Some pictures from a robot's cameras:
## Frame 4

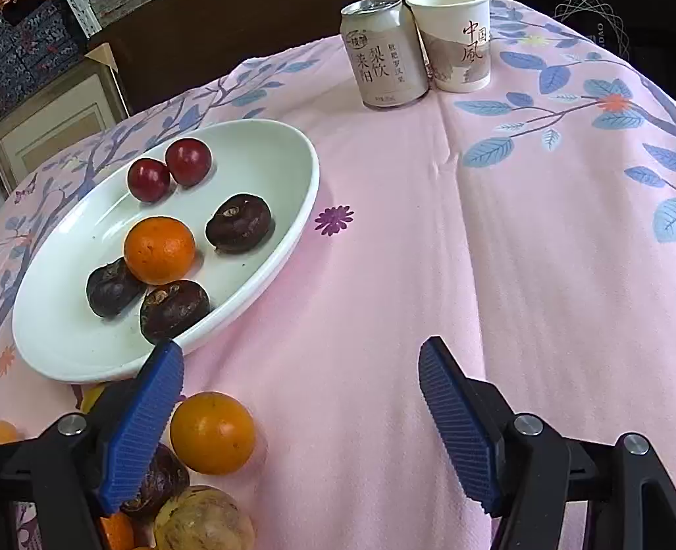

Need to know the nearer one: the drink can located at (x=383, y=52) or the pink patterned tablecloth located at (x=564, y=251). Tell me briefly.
The pink patterned tablecloth, I think.
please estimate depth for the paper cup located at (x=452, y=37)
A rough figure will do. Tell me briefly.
It's roughly 272 millimeters from the lens.
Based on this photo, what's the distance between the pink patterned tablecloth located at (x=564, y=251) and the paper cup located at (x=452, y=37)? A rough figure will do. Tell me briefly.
197 millimeters or so.
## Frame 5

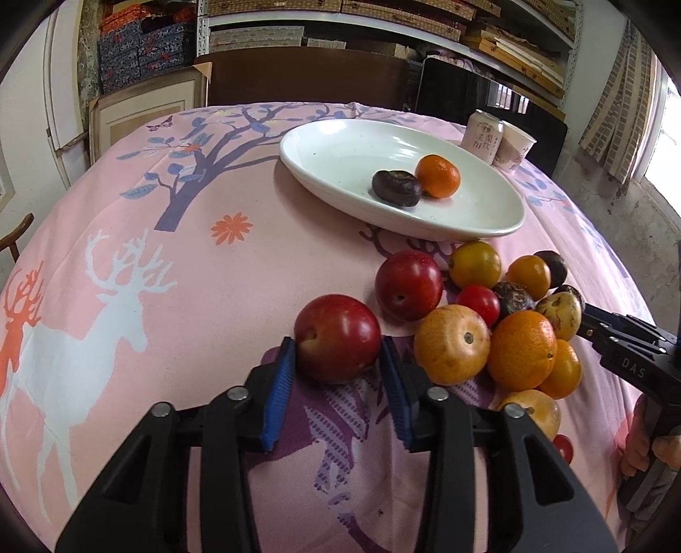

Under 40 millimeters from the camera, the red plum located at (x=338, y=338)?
no
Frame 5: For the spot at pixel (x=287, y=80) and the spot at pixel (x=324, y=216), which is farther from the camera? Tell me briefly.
My answer is the spot at pixel (x=287, y=80).
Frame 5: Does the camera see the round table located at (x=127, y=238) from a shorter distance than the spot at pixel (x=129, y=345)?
no
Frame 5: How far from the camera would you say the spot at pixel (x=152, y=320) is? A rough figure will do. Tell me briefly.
129 millimeters.
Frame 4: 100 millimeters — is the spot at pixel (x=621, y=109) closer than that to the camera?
no
